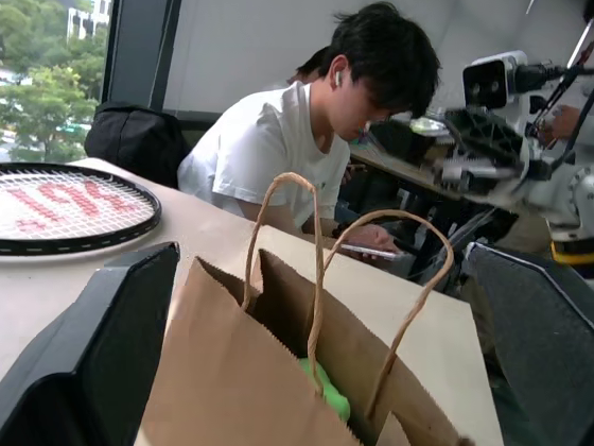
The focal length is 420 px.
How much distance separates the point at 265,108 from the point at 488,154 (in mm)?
592

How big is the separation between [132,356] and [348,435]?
0.453 ft

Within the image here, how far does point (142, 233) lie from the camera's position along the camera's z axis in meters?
0.569

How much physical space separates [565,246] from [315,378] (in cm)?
31.1

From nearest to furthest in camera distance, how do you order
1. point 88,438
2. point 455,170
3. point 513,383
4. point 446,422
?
point 88,438, point 513,383, point 446,422, point 455,170

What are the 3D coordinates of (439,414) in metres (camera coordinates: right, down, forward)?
(0.070, 0.094, 0.202)

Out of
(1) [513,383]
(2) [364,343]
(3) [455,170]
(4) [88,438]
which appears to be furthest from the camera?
(3) [455,170]

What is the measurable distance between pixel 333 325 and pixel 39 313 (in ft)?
0.952

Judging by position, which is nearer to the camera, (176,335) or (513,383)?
(513,383)

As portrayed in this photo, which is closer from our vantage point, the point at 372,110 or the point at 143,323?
the point at 143,323

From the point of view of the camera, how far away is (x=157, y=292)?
0.088 meters

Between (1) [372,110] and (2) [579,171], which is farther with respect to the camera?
(1) [372,110]

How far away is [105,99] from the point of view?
1.343 meters

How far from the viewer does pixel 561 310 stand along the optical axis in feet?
0.237

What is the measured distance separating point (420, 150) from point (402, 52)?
0.474 meters

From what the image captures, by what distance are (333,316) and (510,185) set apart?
209 mm

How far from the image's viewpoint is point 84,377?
0.060m

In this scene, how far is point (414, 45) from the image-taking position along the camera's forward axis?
786mm

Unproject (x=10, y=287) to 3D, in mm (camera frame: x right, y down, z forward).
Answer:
(-282, 63, 401)

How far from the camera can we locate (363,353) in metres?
0.251

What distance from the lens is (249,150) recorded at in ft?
2.807

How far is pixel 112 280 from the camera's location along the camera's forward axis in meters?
0.075

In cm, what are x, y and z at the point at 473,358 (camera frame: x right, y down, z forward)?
(22.6, 17.3, 52.9)
